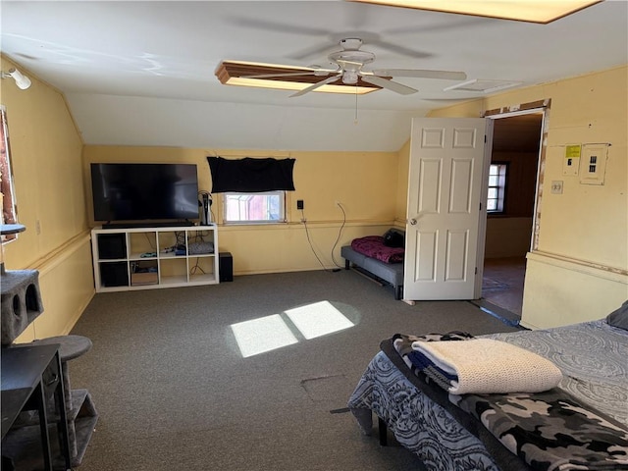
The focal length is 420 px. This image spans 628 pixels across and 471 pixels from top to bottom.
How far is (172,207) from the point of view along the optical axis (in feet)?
17.2

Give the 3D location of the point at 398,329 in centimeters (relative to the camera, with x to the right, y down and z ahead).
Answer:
(79, 87, 395)

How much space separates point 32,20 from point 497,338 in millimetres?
2934

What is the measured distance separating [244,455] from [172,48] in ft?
7.88

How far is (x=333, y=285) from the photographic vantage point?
17.7 feet

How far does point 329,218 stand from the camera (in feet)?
20.3

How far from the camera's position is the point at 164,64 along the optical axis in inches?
120

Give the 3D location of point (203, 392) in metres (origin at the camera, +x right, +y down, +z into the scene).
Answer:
(-0.74, 1.04, 2.83)

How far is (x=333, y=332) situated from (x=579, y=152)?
2553 millimetres

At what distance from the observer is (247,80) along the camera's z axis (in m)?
3.61

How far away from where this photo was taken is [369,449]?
2.26 metres

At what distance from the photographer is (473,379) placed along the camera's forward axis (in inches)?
62.6

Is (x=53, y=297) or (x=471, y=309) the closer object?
(x=53, y=297)

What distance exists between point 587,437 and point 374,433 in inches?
49.2

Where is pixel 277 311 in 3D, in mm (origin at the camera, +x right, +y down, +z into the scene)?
(-382, 789, 4402)

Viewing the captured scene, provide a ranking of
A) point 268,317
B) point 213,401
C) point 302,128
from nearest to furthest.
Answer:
1. point 213,401
2. point 268,317
3. point 302,128

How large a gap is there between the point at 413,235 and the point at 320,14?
9.85 feet

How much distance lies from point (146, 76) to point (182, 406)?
2575mm

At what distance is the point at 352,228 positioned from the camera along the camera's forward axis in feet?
20.5

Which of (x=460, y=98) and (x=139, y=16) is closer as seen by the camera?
(x=139, y=16)

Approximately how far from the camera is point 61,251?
3.78 metres

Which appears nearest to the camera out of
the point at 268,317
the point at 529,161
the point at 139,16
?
the point at 139,16

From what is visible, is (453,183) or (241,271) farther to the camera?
(241,271)
